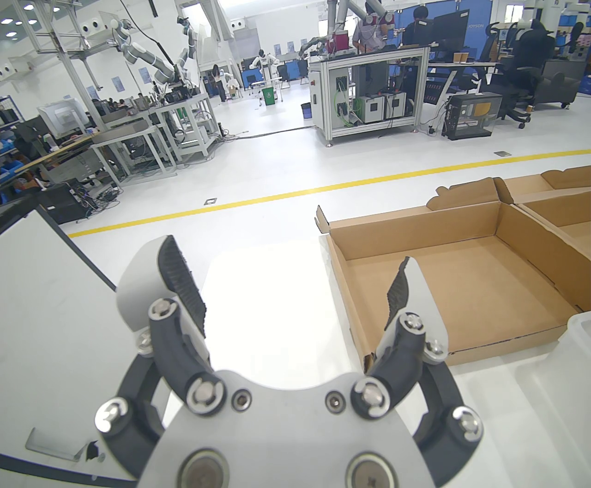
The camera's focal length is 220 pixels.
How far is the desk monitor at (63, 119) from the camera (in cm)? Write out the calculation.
Actual size ≈ 45.4 cm
Endpoints: (58, 100), (68, 133)
Apparent size = √((68 − 58)² + (133 − 100)²) = 34 px
Depth = focal length × actual size ÷ apparent size = 220 × 45.4 ÷ 34 = 293.8 cm
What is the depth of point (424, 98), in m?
2.720
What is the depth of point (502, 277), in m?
0.323
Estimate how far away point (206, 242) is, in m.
1.762
